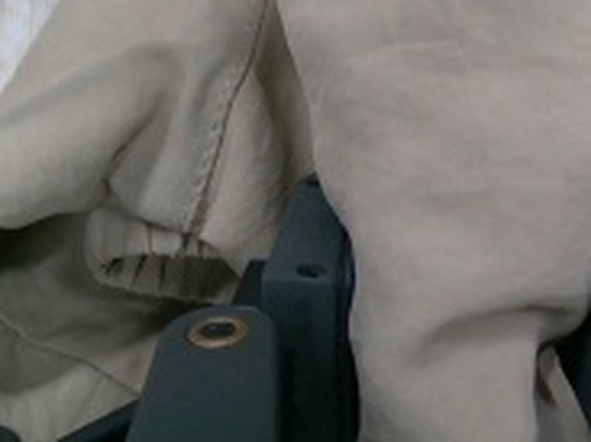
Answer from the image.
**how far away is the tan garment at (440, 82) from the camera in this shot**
2.8 inches

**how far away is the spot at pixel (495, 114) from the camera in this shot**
2.8 inches

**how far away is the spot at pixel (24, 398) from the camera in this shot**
4.7 inches

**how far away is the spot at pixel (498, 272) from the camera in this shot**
2.7 inches

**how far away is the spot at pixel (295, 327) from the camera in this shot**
2.9 inches

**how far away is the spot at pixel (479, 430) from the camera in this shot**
2.7 inches

